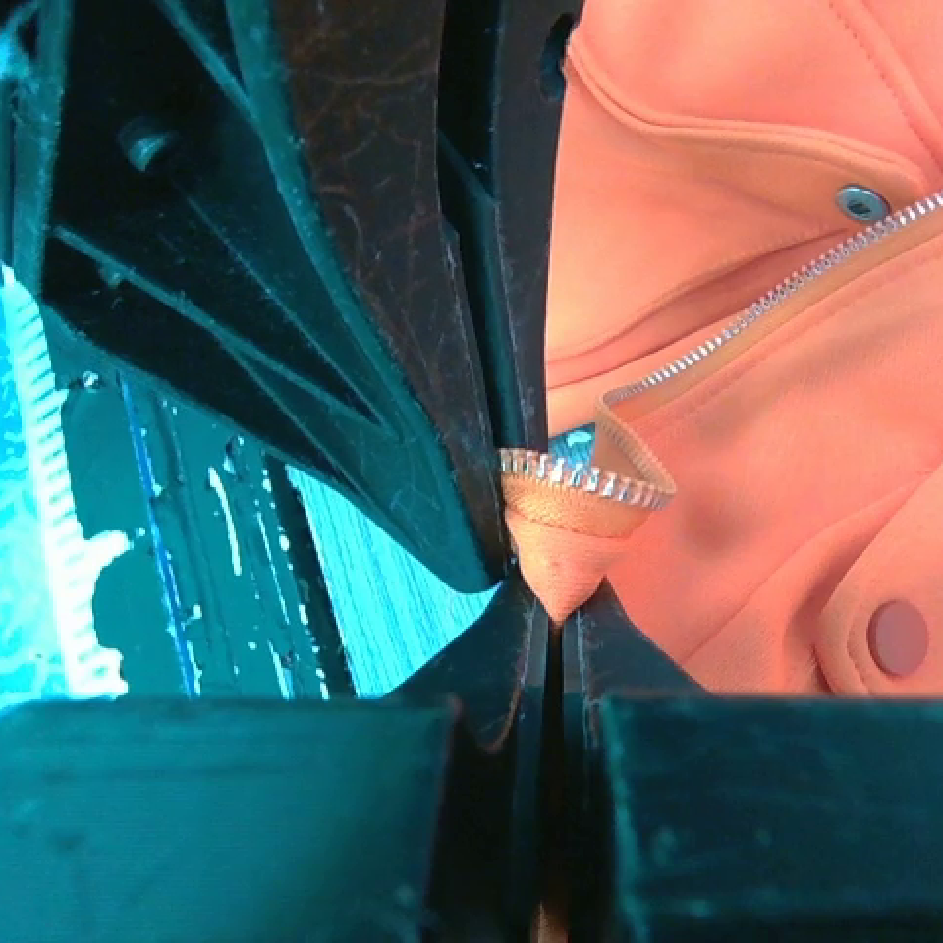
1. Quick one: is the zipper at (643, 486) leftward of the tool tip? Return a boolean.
false
